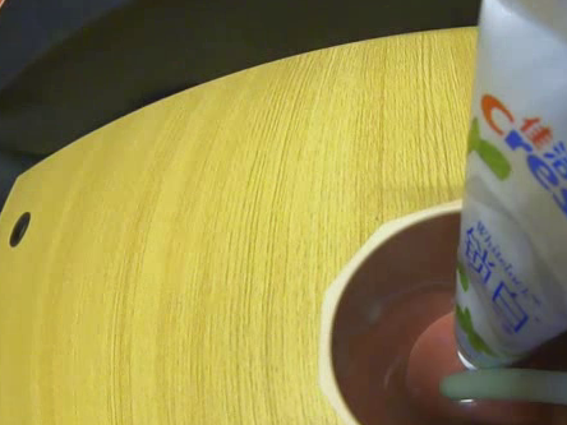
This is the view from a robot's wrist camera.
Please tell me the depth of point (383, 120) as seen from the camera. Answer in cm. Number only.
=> 33.7
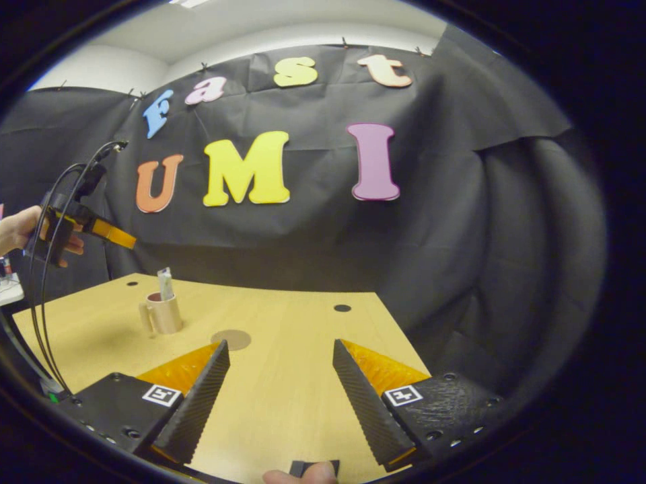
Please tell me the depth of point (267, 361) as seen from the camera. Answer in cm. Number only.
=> 35.7
